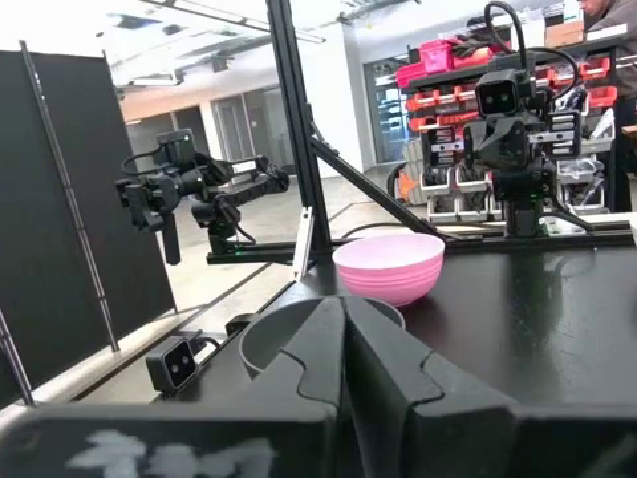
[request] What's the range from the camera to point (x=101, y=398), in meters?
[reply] approx. 0.490 m
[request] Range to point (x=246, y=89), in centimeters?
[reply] approx. 523.1 cm
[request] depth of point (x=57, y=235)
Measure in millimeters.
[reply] approx. 2068 mm
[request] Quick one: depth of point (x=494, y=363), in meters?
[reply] approx. 0.438 m
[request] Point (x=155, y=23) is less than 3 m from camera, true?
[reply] no
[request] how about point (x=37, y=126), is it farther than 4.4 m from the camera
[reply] no
